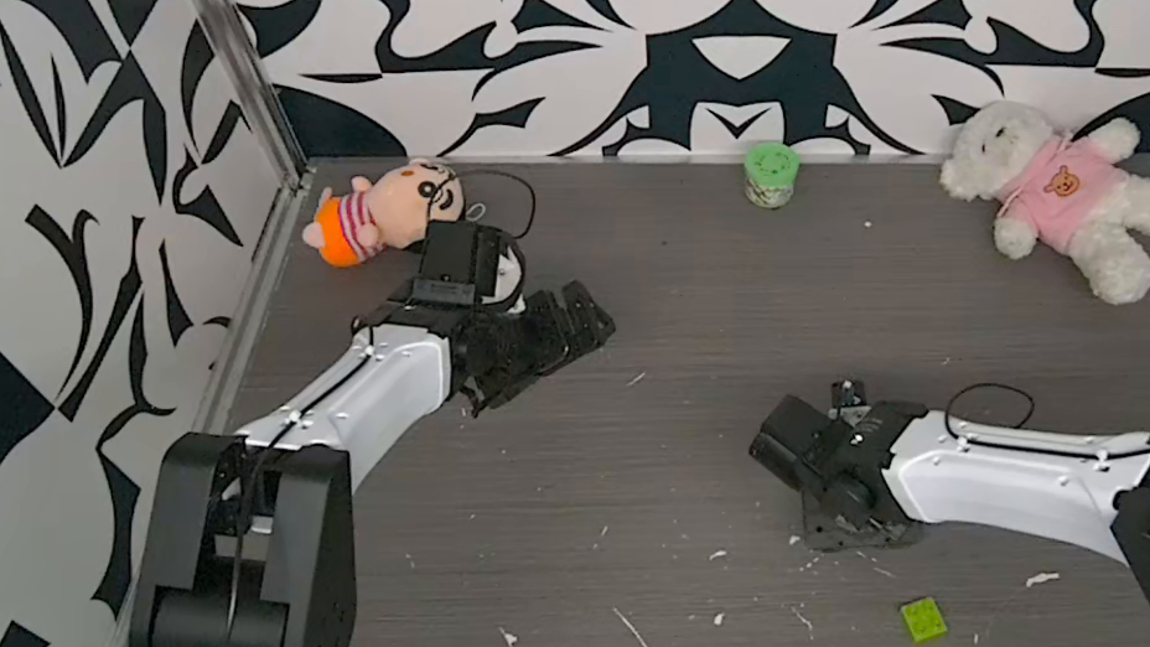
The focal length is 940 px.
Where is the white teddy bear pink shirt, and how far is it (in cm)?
(1068, 195), 108.7 cm
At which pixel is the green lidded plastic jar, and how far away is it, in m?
(771, 166), 1.155 m
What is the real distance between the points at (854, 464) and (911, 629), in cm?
27.6
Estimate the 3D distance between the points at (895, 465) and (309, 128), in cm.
91.3
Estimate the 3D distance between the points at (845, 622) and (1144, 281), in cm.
48.6
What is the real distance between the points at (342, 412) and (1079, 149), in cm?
90.7
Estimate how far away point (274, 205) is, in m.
1.248
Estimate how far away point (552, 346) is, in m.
0.832
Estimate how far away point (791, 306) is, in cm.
109.9
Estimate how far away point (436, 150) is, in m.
1.262
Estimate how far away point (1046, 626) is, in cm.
86.6
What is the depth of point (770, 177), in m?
1.153
